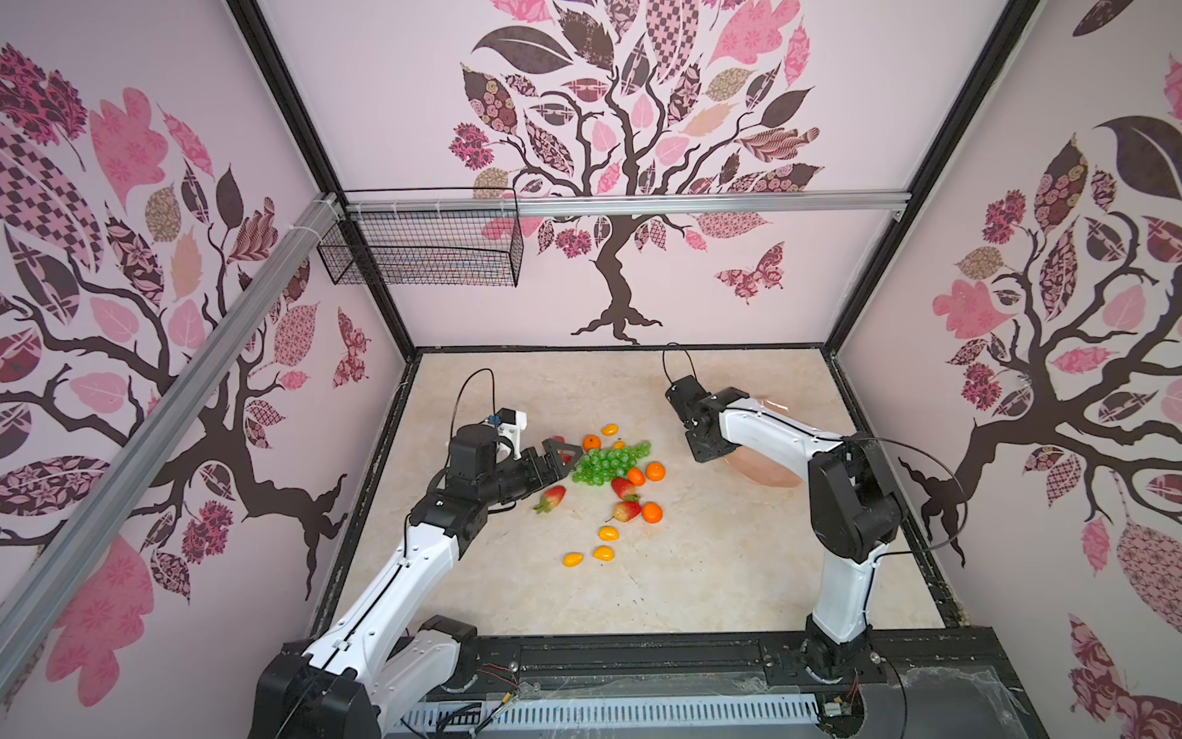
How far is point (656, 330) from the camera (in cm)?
124.0
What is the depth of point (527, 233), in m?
1.013
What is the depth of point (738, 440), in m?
0.670
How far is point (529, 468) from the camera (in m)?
0.702
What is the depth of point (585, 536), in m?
0.906
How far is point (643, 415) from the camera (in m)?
1.088
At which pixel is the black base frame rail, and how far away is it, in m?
(930, 677), 0.745 m
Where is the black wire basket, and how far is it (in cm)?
(401, 235), 95.6 cm
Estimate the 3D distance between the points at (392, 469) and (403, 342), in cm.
37.0
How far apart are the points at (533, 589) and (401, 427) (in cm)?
51.5
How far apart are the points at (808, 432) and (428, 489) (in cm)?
51.4
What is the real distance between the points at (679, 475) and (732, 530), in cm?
15.5
